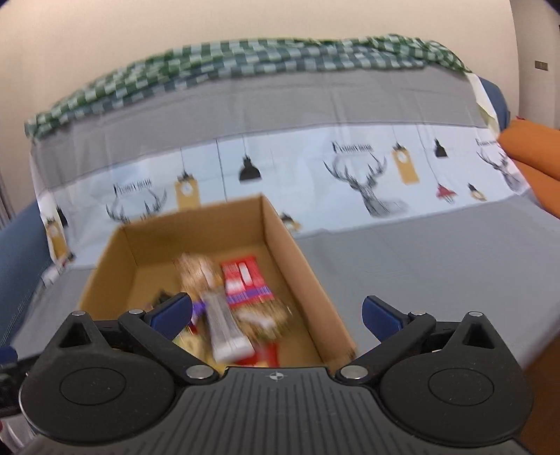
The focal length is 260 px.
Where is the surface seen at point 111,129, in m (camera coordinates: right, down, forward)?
(-0.460, -0.293, 0.575)

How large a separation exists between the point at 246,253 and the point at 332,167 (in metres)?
0.35

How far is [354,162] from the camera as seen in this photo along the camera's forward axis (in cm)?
67.8

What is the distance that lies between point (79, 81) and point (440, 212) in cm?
122.7

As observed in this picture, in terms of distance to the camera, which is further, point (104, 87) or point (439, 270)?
point (104, 87)

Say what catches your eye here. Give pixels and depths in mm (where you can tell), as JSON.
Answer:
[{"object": "green checked cloth", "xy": [245, 59], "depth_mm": 591}, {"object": "deer-print cover", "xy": [367, 182], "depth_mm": 671}, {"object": "red pack", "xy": [245, 280], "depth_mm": 389}, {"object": "silver pack", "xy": [225, 327], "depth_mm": 282}, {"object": "orange cushion", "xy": [532, 150]}]

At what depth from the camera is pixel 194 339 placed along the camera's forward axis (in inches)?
11.62

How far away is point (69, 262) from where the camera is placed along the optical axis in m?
0.55

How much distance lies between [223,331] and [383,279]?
28.7 cm

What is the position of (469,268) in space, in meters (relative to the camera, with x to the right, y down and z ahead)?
(0.372, 0.065, 0.406)

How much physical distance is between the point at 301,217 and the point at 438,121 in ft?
2.01

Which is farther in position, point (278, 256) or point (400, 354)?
point (278, 256)

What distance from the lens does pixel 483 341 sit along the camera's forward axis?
6.4 centimetres

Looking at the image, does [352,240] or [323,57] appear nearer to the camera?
[352,240]

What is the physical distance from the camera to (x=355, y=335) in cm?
32.4

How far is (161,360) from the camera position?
60 millimetres

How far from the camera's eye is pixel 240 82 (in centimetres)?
61.5

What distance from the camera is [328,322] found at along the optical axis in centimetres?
23.9
